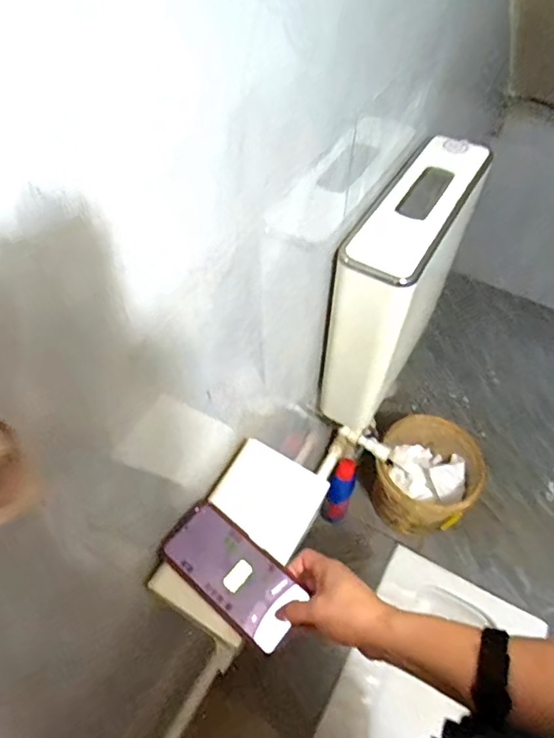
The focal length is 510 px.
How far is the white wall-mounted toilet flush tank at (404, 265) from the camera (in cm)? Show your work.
Edges: (442, 135), (331, 420)
Physical span across the view ≈ 51.0 cm
Apparent span = sqrt((442 - 331)^2 + (420 - 135)^2) = 306 px
Depth = focal length * physical span / apparent span = 510 * 51.0 / 306 = 85.0 cm
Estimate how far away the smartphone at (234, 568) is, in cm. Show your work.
Edges: (175, 525), (290, 629)
Physical span across the view ≈ 16.6 cm
Apparent span = sqrt((290 - 175)^2 + (629 - 525)^2) = 155 px
Depth = focal length * physical span / apparent span = 510 * 16.6 / 155 = 54.6 cm
